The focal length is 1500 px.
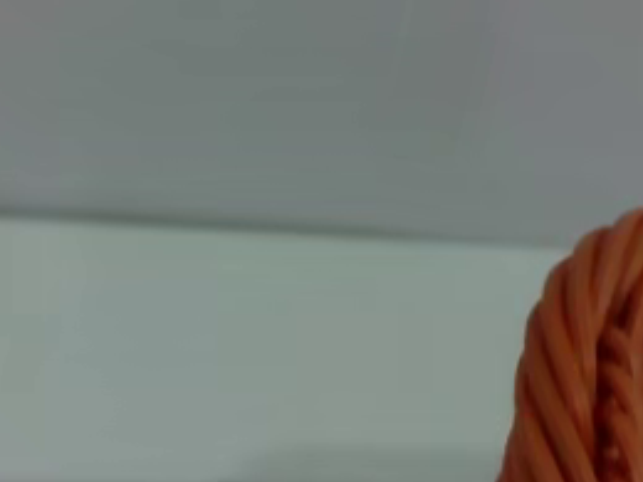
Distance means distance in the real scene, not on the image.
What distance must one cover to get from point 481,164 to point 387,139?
0.032 m

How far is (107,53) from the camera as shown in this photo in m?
0.406

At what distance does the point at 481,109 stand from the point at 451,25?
3.4 cm

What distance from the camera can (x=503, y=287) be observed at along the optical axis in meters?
0.470

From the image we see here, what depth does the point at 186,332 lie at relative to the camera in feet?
1.393

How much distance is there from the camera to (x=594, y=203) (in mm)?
473

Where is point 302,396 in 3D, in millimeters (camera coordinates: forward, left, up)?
(419, 5, -43)

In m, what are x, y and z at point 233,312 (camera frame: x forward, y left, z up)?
(0.435, 0.025, -0.021)

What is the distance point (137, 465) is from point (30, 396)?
0.114 ft

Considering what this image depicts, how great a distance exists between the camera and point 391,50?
0.418m

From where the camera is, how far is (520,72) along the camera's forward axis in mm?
429

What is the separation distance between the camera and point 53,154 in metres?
0.433

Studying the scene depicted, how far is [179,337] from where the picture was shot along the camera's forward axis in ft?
1.389

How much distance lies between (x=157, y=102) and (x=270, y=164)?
1.66 inches

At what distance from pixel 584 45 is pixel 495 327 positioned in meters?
0.088

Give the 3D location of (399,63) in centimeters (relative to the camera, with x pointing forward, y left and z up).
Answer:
(42.2, -2.1, 4.9)

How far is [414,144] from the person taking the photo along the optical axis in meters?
0.447

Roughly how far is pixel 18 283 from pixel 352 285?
101 millimetres
